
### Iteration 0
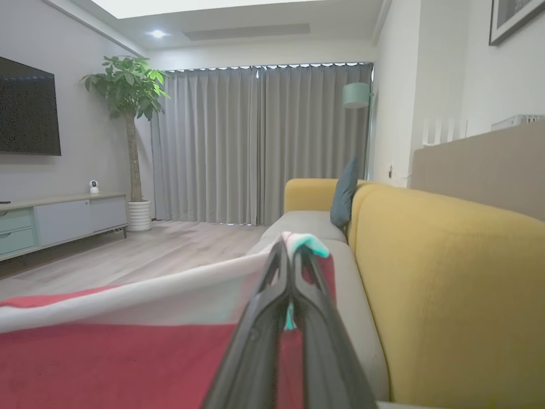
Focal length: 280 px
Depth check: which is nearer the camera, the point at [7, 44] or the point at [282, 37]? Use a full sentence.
Comparing the point at [7, 44] with the point at [282, 37], the nearer to the camera is the point at [7, 44].

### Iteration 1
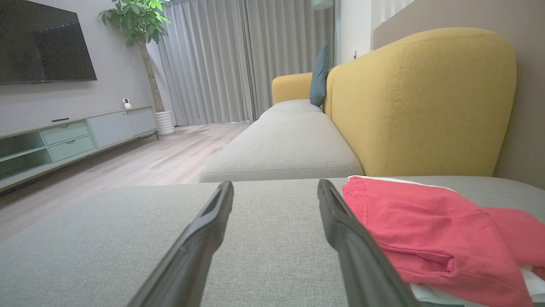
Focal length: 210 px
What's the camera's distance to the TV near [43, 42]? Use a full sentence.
The TV near [43, 42] sits 6.0 feet from the camera.
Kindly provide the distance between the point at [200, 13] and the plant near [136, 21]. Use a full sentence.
The estimated distance from the plant near [136, 21] to the point at [200, 13] is 3.4 feet.

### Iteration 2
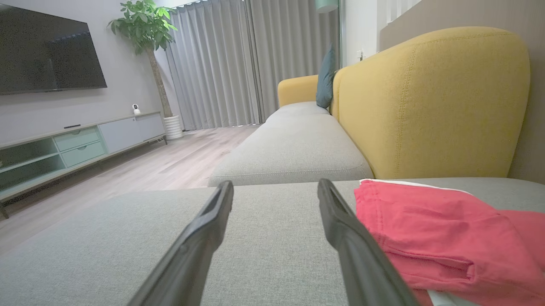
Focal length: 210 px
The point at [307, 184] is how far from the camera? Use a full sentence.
In camera coordinates, the point at [307, 184] has a depth of 1.5 feet.
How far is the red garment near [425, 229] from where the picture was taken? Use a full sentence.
From where the picture was taken, the red garment near [425, 229] is about 0.7 feet away.
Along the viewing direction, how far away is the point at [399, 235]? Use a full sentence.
Looking through the camera, the point at [399, 235] is about 0.7 feet away.
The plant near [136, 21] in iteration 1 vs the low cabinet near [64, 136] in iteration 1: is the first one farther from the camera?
Yes
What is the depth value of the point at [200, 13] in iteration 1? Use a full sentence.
The point at [200, 13] in iteration 1 appears at a camera distance of 10.8 feet.
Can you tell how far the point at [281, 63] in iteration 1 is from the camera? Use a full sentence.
The distance from the camera to the point at [281, 63] in iteration 1 comes out to 11.4 feet.
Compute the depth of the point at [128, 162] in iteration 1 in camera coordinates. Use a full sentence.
The camera is separated from the point at [128, 162] in iteration 1 by 7.1 feet.
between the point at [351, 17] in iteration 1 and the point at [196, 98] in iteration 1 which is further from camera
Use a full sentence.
Of the two, the point at [351, 17] in iteration 1 and the point at [196, 98] in iteration 1, the farther is the point at [196, 98] in iteration 1.
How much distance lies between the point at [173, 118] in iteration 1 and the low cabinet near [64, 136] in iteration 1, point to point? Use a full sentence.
A straight line from the point at [173, 118] in iteration 1 to the low cabinet near [64, 136] in iteration 1 would be 7.6 feet long.
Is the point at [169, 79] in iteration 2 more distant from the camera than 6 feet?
Yes
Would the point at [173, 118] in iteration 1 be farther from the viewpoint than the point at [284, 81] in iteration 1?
Yes
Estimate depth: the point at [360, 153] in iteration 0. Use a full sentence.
From where the picture was taken, the point at [360, 153] in iteration 0 is about 11.8 feet away.
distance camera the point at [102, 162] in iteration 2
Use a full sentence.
The point at [102, 162] in iteration 2 sits 8.3 feet from the camera.
